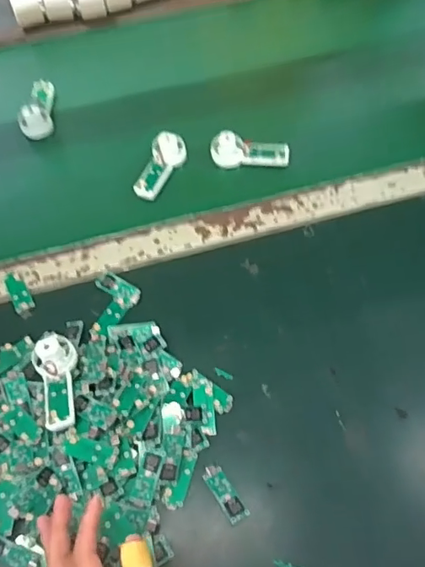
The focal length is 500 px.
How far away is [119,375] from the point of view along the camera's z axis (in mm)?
463

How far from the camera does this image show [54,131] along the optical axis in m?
0.695

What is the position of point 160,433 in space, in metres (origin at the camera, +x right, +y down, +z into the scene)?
(-0.045, 0.132, 0.432)

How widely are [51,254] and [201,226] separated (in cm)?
17.3

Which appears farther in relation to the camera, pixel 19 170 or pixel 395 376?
pixel 19 170

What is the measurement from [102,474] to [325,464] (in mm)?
197

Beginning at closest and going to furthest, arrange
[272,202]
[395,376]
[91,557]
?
1. [91,557]
2. [395,376]
3. [272,202]

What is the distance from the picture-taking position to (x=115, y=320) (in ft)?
1.696

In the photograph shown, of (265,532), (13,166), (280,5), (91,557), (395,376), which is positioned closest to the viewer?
(91,557)

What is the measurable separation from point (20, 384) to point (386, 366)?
0.352 m

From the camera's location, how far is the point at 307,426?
456 mm

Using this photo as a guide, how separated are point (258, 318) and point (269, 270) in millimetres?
60

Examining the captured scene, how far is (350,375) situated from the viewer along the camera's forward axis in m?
0.479

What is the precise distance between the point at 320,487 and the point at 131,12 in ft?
2.451

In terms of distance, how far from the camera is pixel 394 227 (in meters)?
0.569

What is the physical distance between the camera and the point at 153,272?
1.801 feet

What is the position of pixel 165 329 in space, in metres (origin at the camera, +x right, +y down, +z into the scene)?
(-0.047, 0.048, 0.508)

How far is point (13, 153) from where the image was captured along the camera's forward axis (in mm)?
679

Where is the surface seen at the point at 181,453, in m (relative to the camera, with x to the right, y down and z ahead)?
(-0.027, 0.151, 0.434)

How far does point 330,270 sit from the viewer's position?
54.1cm

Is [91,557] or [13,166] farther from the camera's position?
[13,166]

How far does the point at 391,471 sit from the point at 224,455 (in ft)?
0.489

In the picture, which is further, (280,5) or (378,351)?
(280,5)
